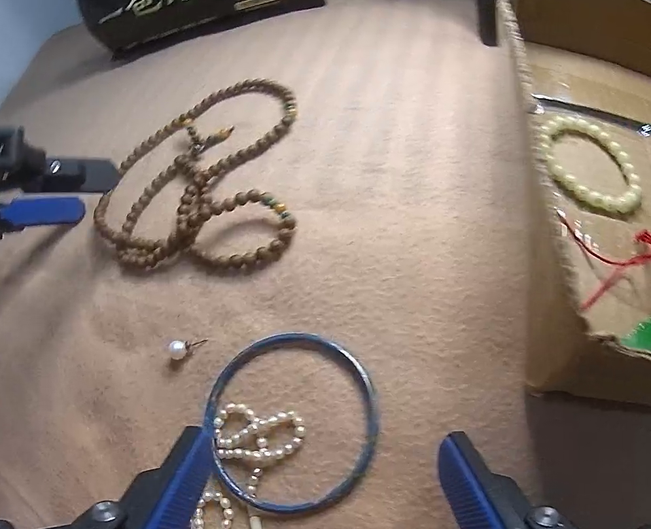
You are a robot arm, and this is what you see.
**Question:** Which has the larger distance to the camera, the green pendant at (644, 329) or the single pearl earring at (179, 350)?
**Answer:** The more distant is the single pearl earring.

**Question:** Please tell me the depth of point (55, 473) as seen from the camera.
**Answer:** Estimated at 153 mm.

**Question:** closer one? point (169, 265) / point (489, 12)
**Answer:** It looks like point (169, 265) is nearer.

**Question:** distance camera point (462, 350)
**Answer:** It's 146 mm away.

